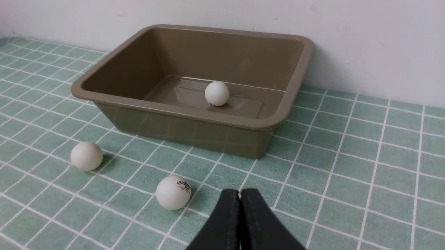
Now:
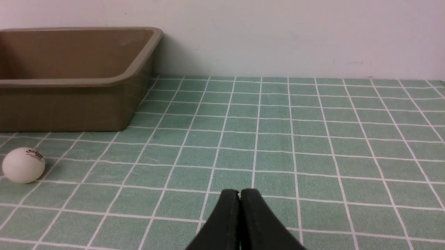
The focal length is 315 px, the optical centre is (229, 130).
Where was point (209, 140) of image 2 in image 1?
[355, 195]
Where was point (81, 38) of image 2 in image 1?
[228, 42]
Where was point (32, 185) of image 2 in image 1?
[178, 211]
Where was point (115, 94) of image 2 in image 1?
[263, 133]
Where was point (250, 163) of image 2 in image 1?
[405, 243]
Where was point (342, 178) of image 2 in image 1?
out of view
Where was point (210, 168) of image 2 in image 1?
[356, 239]
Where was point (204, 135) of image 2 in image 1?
[350, 186]
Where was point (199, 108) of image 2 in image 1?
[343, 141]
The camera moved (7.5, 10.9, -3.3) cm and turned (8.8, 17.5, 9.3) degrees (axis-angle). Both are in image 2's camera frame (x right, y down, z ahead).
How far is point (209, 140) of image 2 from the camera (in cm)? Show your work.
Same point in image 1: (355, 195)
Lens distortion: small
Corrected for the turn = (355, 195) rotated by (-8.8, -17.5, -9.3) degrees = (268, 227)
Disparity in y = 227 - 140 = 87 px
Pixels from centre = 227 - 130 = 97 px
Depth = (focal length * move down - pixels from centre * move ahead) / disparity = (315 * 10.9 - 97 * (-3.3)) / 87 = (3433.5 - (-320.1)) / 87 = 3753.6 / 87 = 43.1 cm
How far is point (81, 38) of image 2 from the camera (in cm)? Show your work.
Same point in image 1: (228, 42)
Lens distortion: small
Corrected for the turn = (228, 42) rotated by (-8.8, -17.5, -9.3) degrees = (119, 99)
Disparity in y = 99 - 38 = 61 px
Pixels from centre = 99 - 130 = -31 px
Depth = (focal length * move down - pixels from centre * move ahead) / disparity = (315 * 10.9 - (-31) * (-3.3)) / 61 = (3433.5 - 102.3) / 61 = 3331.2 / 61 = 54.6 cm
